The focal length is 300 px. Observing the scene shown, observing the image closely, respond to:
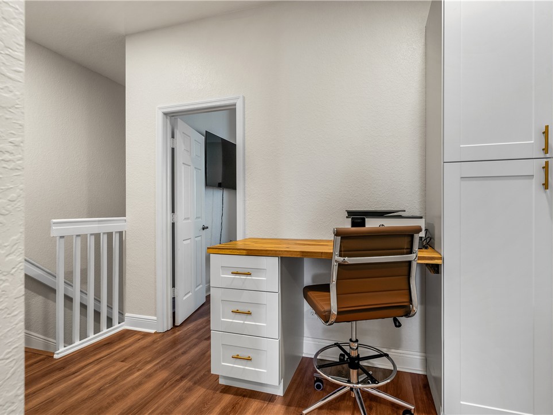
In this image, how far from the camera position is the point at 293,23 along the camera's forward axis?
7.81ft

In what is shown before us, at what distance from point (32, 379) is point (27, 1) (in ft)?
9.35

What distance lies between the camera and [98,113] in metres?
3.83

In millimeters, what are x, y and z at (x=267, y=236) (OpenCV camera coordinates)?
(-66, 234, 2444)

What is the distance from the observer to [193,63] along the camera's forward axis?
8.90 feet

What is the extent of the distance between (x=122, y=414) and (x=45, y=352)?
1.23 m

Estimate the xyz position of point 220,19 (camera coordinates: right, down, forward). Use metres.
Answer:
(-0.48, -1.61, 2.62)

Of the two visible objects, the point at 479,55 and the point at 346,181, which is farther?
the point at 346,181

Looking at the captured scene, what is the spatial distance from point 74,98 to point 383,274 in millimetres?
3841

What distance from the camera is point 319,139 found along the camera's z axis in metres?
2.30

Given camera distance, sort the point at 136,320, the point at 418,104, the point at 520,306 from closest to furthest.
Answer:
the point at 520,306 → the point at 418,104 → the point at 136,320

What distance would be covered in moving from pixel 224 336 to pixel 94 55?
3.31 m

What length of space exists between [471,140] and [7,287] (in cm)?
179

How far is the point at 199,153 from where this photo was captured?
11.6ft

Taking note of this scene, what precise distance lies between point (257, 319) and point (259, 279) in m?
0.24

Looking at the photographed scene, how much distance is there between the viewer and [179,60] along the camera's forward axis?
9.09 ft

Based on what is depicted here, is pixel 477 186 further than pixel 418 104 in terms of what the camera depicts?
No

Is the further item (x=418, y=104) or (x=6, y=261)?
(x=418, y=104)

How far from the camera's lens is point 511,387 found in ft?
4.67

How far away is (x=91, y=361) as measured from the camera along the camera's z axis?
7.47ft

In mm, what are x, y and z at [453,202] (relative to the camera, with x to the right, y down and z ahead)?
(916, -28, 1522)

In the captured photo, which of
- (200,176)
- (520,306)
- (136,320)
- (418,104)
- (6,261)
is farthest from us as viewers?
(200,176)

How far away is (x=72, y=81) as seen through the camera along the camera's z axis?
3525mm
